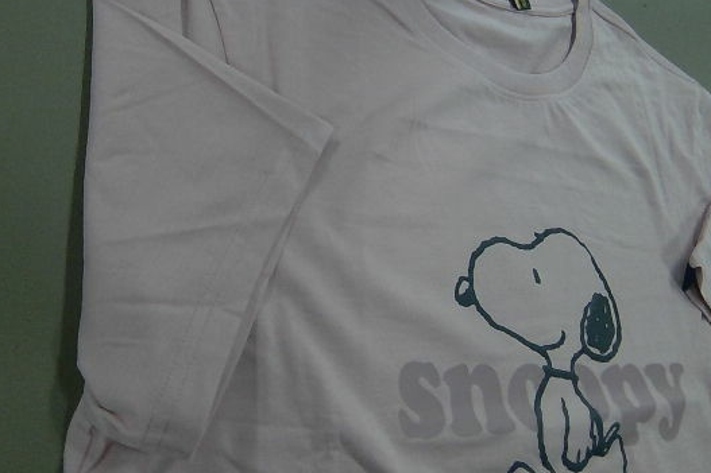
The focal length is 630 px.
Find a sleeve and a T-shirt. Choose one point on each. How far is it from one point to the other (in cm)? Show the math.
Sleeve: pixel (201, 158), depth ≈ 29.1 cm
T-shirt: pixel (400, 187), depth ≈ 33.7 cm
Offset across the image ≈ 9.9 cm
Depth offset = 33.7 - 29.1 = 4.6 cm
Straight-line distance = √(offset across the image² + depth offset²) = √(9.9² + 4.6²) = 10.9 cm
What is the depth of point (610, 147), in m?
0.428
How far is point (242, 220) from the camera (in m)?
0.290
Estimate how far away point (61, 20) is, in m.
0.284
